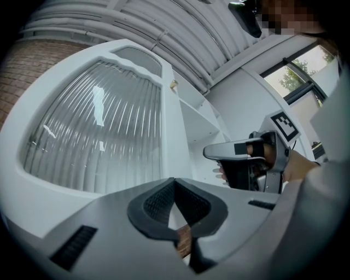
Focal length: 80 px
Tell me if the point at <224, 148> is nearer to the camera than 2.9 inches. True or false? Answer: False
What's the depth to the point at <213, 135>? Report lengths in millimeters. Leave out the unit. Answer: 535
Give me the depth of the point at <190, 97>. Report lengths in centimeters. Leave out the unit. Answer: 62.8
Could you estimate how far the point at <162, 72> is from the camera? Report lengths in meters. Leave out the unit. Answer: 0.252
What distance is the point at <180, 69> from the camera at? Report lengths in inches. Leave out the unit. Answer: 35.3
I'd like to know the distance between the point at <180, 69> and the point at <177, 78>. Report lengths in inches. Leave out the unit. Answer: 25.9
